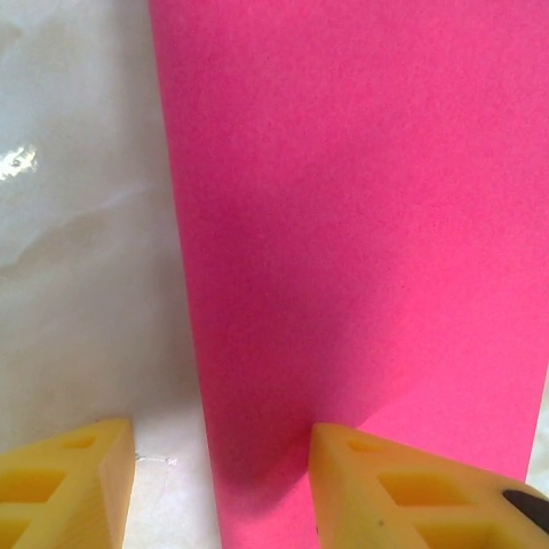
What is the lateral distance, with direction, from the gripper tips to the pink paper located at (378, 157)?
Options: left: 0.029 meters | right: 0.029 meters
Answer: right: 0.029 meters
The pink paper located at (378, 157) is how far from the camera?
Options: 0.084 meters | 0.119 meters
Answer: 0.084 meters
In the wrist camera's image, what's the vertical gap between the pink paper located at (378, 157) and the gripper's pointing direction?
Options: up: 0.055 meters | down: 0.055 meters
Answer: up: 0.055 meters
